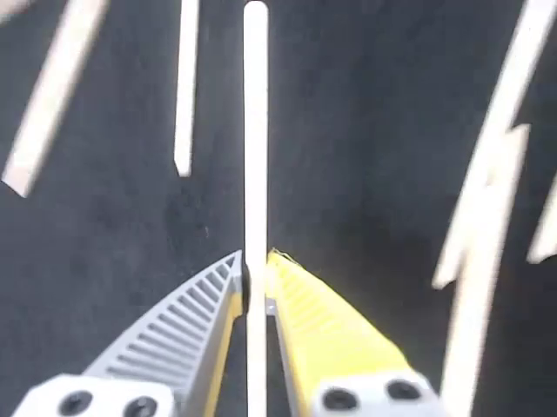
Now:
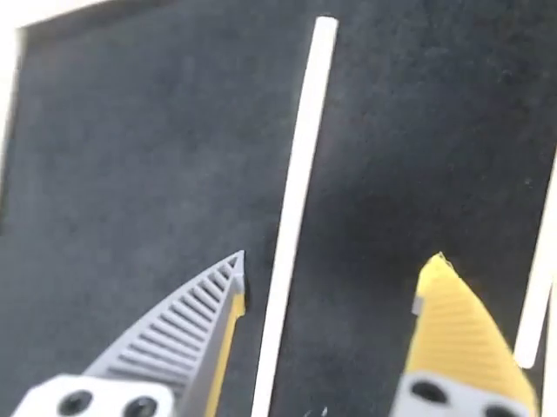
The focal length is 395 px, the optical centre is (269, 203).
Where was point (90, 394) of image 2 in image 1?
on the gripper
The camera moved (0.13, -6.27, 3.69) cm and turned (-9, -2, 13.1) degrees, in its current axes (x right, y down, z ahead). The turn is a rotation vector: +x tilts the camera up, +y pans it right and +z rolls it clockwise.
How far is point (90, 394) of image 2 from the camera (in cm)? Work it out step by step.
In image 1: it moves with the camera, so can't triangulate
Estimated depth ≈ 7.2 cm
